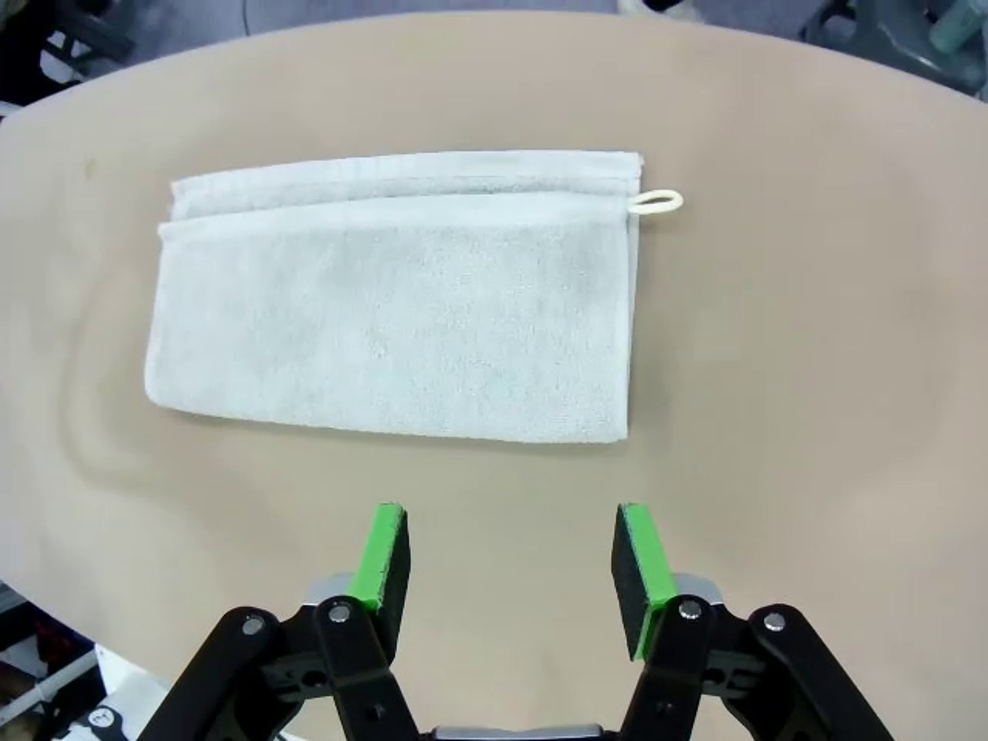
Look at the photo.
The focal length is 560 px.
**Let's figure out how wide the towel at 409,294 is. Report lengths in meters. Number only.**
0.185

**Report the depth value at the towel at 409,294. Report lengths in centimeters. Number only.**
35.8

